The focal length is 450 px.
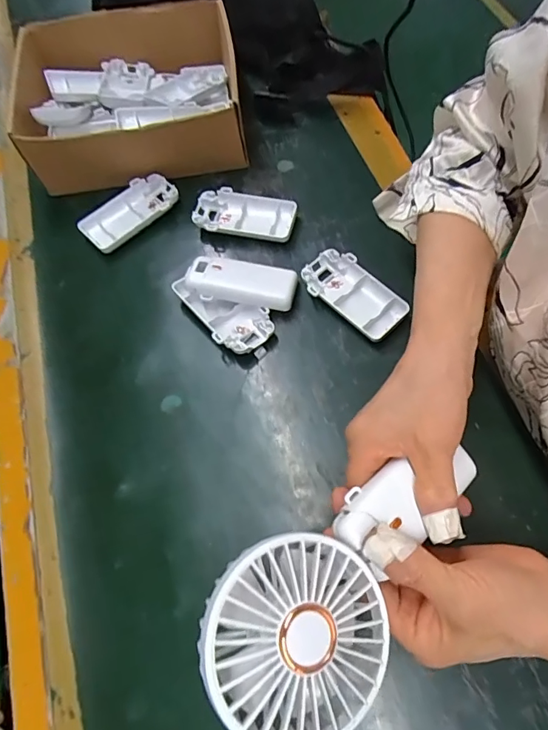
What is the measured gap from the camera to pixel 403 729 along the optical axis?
0.832ft

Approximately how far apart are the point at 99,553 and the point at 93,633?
0.048m

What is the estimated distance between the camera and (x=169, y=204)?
453mm

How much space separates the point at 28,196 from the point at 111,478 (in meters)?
0.332

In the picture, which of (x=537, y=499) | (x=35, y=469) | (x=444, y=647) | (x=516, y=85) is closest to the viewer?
(x=444, y=647)

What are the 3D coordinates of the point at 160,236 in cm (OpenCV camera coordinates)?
(-10.8, -12.5, 46.0)

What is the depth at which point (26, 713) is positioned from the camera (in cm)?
28.6

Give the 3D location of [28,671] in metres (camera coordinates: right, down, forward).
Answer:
(-0.152, 0.194, 0.296)

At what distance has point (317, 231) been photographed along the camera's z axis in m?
0.433

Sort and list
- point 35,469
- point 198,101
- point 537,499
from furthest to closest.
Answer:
point 198,101 → point 35,469 → point 537,499

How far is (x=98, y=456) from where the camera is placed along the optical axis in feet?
1.166

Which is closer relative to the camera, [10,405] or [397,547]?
[397,547]

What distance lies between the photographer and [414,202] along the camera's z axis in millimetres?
337

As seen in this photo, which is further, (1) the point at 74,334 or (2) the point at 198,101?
(2) the point at 198,101

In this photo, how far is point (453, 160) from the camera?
306mm

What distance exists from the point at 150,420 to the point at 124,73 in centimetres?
42.4

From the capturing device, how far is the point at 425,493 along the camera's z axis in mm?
229

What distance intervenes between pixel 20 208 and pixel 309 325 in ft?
1.078

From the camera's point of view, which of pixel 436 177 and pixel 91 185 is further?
pixel 91 185

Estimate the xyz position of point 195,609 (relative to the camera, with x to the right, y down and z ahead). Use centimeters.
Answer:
(-5.0, 16.4, 30.1)

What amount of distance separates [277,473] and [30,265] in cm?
31.4

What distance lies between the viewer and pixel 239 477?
340mm

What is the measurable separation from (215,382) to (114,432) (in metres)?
0.086
